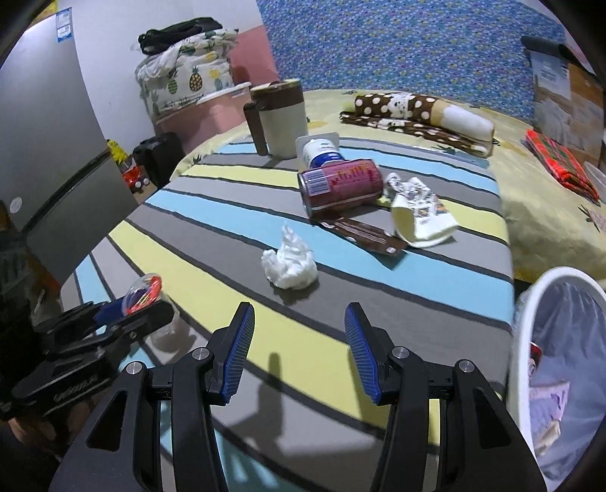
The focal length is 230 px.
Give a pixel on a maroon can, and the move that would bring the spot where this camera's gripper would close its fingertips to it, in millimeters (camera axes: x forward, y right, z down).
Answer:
(341, 186), offset (94, 44, -102)

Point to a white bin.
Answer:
(557,363)

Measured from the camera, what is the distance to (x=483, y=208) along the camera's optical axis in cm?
21.6

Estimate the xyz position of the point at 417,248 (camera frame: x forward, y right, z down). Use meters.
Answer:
(0.198, 0.113, -0.003)

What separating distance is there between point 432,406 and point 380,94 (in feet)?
2.680

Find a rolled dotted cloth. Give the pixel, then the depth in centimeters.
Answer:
(417, 110), 52.9 centimeters

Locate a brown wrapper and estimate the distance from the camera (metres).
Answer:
(364,235), 0.211 metres

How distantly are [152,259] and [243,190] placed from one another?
0.538ft

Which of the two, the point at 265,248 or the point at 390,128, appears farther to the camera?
the point at 390,128

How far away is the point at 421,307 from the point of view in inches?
6.22

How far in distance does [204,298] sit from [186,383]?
0.500 feet

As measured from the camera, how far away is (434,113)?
1.618 feet

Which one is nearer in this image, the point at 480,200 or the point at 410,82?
the point at 480,200

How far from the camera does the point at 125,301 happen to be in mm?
148

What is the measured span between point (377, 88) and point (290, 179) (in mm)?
1212

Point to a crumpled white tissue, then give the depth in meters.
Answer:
(290, 261), 0.172 meters

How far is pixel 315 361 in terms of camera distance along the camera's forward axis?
0.148 meters

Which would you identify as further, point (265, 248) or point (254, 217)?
point (254, 217)

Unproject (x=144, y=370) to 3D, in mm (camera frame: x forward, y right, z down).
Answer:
(63, -55, 43)

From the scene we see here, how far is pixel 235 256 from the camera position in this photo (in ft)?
0.776

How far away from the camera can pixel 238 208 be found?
301 millimetres

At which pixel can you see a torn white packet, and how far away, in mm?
[420, 220], 209 mm

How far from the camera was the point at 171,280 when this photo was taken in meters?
0.229
